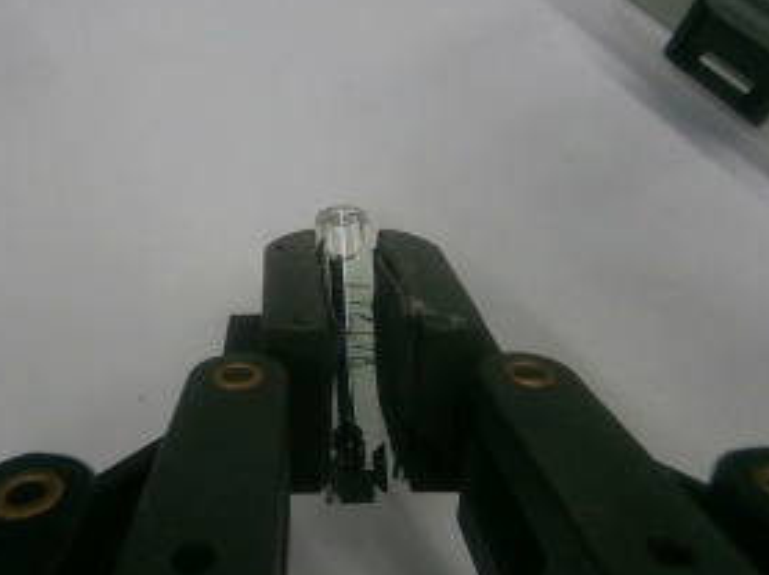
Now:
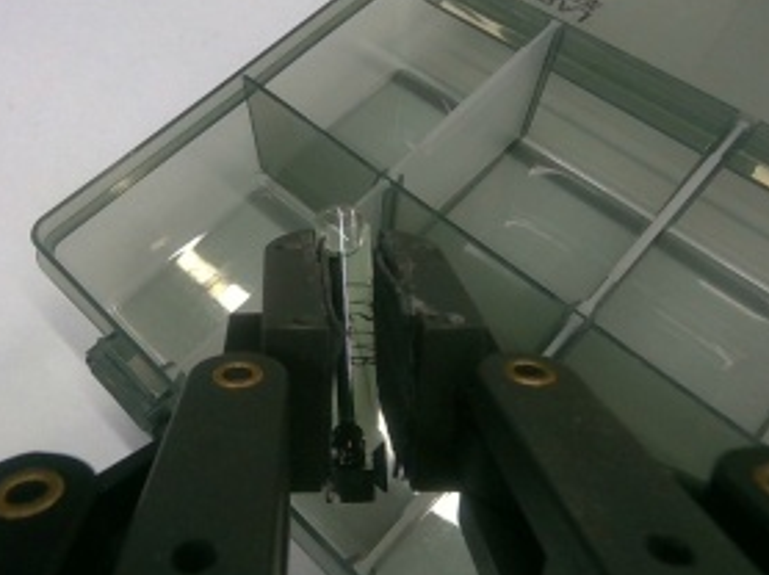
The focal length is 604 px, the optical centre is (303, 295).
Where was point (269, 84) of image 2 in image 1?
out of view
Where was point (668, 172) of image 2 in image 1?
out of view
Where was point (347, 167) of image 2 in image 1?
out of view
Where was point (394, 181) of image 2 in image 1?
out of view
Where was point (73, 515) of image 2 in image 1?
on the gripper
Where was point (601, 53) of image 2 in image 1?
out of view
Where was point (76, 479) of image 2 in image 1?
on the gripper
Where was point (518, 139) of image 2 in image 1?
out of view
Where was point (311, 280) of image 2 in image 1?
on the gripper
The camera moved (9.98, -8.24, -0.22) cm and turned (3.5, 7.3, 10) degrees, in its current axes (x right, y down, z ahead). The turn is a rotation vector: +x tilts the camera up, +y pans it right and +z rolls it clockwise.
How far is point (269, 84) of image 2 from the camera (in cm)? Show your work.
Match in image 1: out of view, so can't triangulate
Depth: about 15.5 cm
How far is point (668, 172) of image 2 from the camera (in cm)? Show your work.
Match in image 1: out of view, so can't triangulate
Depth: about 17.4 cm
